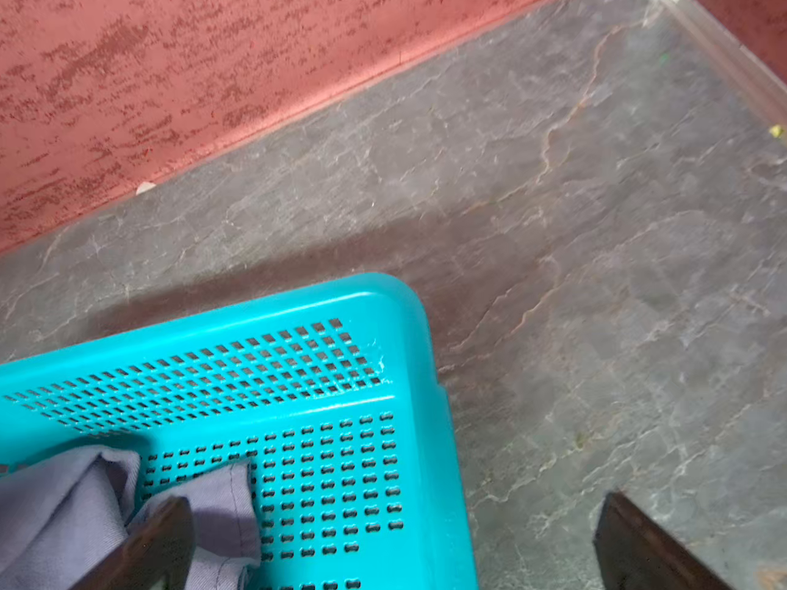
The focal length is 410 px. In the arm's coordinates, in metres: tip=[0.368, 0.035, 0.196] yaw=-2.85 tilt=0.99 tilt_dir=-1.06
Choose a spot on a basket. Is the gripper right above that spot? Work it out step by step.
Basket: pixel (381, 293)
Spot straight below the gripper: (461, 527)
Gap right in the picture: about -0.034 m
Gap up in the picture: about 0.104 m
Picture right, in the arm's axes = (cos(yaw), sin(yaw)) = (cos(-2.85), sin(-2.85)) = (-0.958, -0.287)
Picture up, in the arm's axes = (-sin(yaw), cos(yaw)) = (0.287, -0.958)
Move = gap right * picture right + gap up * picture up = -0.034 * (-0.958, -0.287) + 0.104 * (0.287, -0.958) = (0.062, -0.090) m
Goal = tip + move = (0.368, 0.035) + (0.062, -0.090) = (0.430, -0.055) m
Length of the move = sqrt(0.062^2 + (-0.090)^2) = 0.109 m
Lined up (within 0.02 m)? 0.109 >= 0.02, so no
